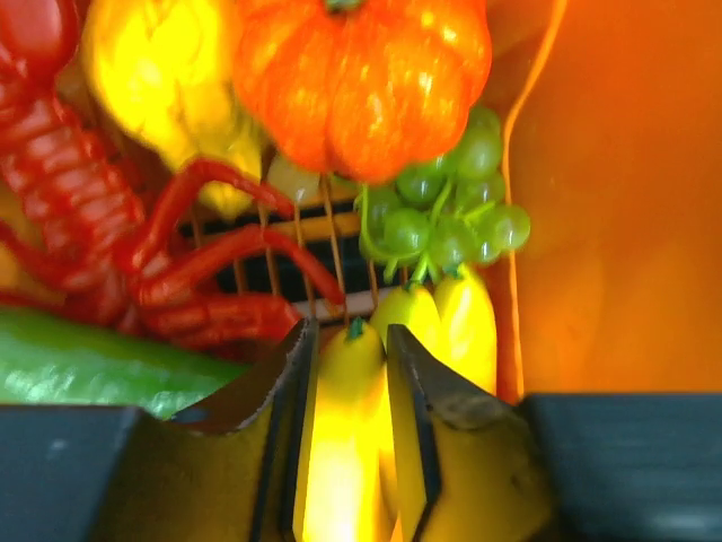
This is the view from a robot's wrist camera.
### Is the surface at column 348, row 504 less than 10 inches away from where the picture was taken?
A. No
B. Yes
B

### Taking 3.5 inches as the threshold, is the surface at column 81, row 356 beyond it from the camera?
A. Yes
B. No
A

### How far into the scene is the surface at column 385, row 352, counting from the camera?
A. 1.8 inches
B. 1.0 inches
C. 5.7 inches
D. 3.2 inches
C

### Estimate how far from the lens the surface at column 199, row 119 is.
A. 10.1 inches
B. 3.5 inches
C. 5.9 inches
C

